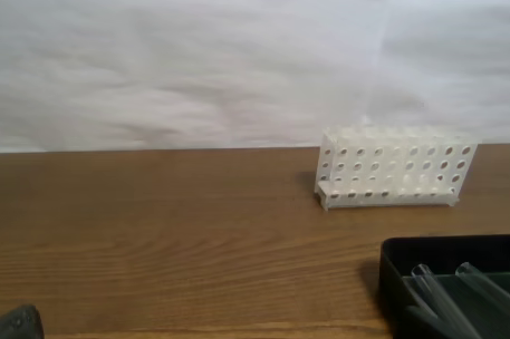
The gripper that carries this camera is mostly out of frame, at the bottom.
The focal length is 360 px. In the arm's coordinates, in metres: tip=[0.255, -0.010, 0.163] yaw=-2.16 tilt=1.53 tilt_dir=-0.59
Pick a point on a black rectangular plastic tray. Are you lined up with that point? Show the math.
Black rectangular plastic tray: at (474, 252)
Where the gripper would land if lowered straight down: below the picture
Offset right in the picture: about 0.241 m
Offset up in the picture: about 0.227 m
Picture right, in the arm's axes = (cos(yaw), sin(yaw)) = (cos(-2.16), sin(-2.16)) = (-0.556, -0.831)
Picture up, in the arm's axes = (-sin(yaw), cos(yaw)) = (0.831, -0.556)
Move = offset right * picture right + offset up * picture up = 0.241 * (-0.556, -0.831) + 0.227 * (0.831, -0.556) = (0.055, -0.326) m
Goal = tip + move = (0.255, -0.010) + (0.055, -0.326) = (0.310, -0.336) m
Distance to move = sqrt(0.055^2 + (-0.326)^2) = 0.331 m
Lined up (within 0.02 m)? 0.331 >= 0.02, so no
